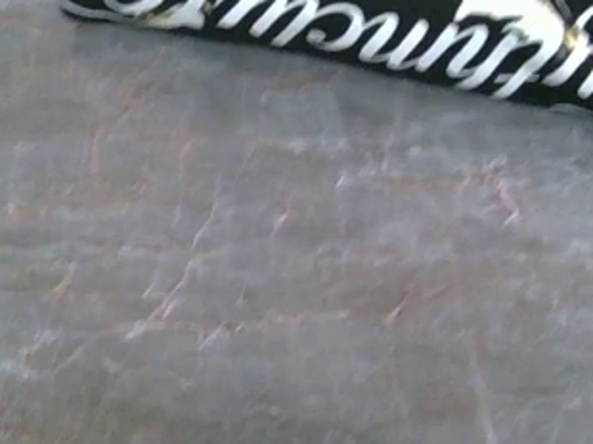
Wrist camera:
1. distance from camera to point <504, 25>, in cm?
Close to 20.8 centimetres.
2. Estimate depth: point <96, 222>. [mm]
203 millimetres from the camera.
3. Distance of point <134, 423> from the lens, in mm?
Roughly 169 millimetres.
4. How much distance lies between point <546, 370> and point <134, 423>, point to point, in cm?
Estimated: 9.6 centimetres.
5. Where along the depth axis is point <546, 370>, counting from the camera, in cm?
Close to 17.9 centimetres.
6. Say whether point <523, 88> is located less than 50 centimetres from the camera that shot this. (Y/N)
Y
